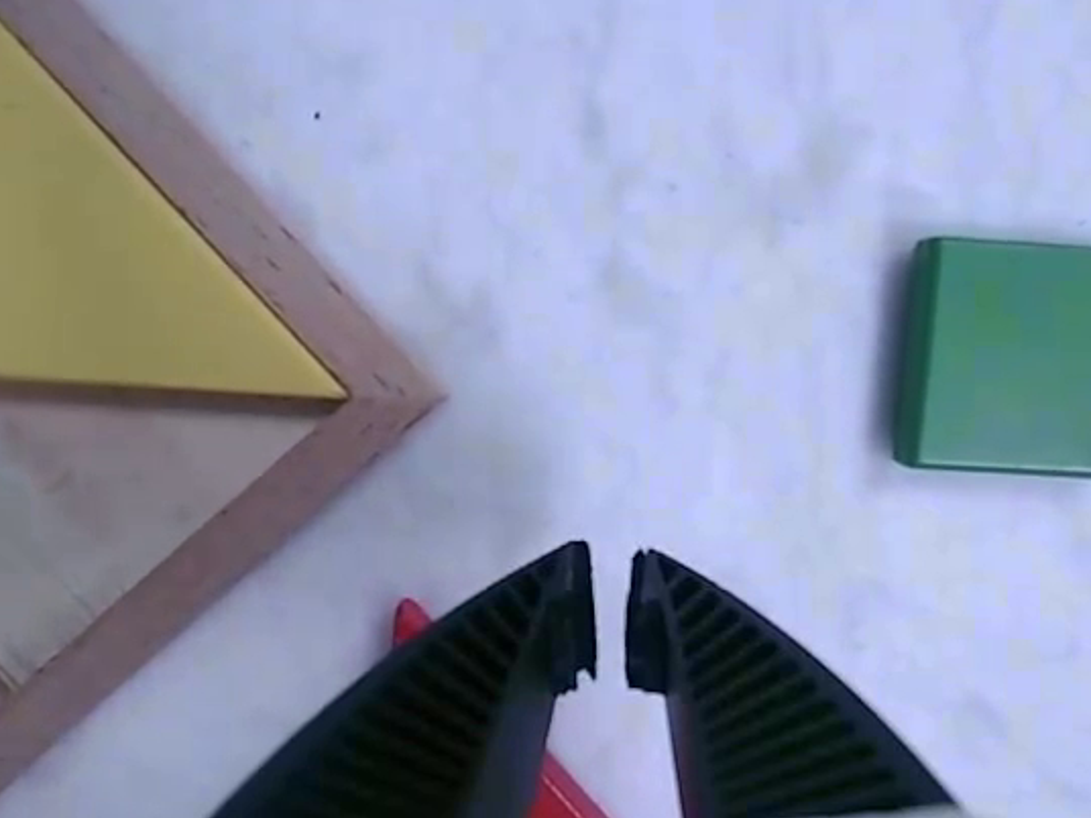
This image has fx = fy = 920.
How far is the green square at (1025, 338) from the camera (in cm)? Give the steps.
Actual size: about 3.4 cm
Edges: (1015, 472), (1033, 242)
Size in pixels = sqrt((1033 - 1015)^2 + (472 - 242)^2) = 231 px
Depth = focal length * actual size / size in pixels = 920 * 3.4 / 231 = 13.5 cm
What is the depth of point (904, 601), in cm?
15.3
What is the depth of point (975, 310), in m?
0.137
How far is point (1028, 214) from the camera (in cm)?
14.5
